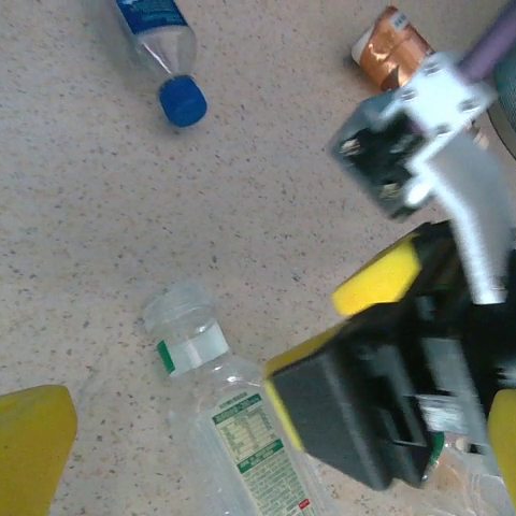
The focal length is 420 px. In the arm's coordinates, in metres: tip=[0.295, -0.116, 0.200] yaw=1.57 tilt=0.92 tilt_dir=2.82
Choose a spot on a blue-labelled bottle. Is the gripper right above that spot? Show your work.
Blue-labelled bottle: pixel (156, 26)
Where the gripper would land: (163, 419)
Gap right in the image ≈ -0.040 m
Gap up in the image ≈ 0.250 m
Image right, in the arm's axes = (cos(yaw), sin(yaw)) = (cos(1.57), sin(1.57)) = (0.001, 1.000)
Image up, in the arm's axes = (-sin(yaw), cos(yaw)) = (-1.000, 0.001)
Move = gap right · image right + gap up · image up = -0.040 · (0.001, 1.000) + 0.250 · (-1.000, 0.001) = (-0.250, -0.040) m
Target = tip + move = (0.295, -0.116) + (-0.250, -0.040) = (0.045, -0.156) m
Distance to move = √((-0.250)² + (-0.040)²) = 0.253 m
Lined up (within 0.02 m)? 0.253 ≥ 0.02, so no
